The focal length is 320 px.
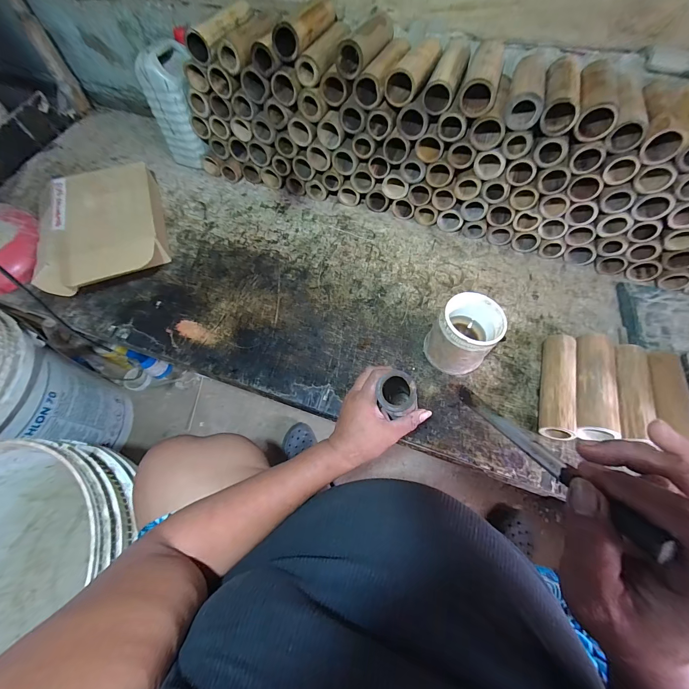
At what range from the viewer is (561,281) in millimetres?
693

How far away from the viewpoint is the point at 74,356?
1.07 meters

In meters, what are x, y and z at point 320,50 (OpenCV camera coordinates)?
(-0.045, -0.543, 0.587)

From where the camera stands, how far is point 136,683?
192 millimetres

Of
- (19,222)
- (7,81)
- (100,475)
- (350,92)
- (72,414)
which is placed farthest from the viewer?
(7,81)

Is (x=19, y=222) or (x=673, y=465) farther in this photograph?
(x=19, y=222)

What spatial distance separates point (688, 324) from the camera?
63.1cm

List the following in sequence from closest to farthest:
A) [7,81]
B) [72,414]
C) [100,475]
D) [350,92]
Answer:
[100,475] < [350,92] < [72,414] < [7,81]

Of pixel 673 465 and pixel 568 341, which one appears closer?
pixel 673 465

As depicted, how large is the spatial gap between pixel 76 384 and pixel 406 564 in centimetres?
98.9

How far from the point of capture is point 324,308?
2.131 ft

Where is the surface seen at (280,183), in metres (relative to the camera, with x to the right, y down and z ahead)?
(-0.161, -0.407, 0.802)

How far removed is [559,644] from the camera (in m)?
0.27

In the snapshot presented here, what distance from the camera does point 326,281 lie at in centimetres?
68.3

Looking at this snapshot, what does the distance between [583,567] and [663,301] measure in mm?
764

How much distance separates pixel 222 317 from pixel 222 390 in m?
0.56

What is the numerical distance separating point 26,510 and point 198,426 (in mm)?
443

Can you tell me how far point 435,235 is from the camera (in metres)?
0.75

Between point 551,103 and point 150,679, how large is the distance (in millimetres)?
809

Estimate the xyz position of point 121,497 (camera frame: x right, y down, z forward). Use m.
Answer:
(-0.368, 0.252, 0.523)

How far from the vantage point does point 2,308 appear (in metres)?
0.77

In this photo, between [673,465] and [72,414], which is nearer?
[673,465]

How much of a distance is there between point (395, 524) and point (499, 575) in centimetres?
10.2
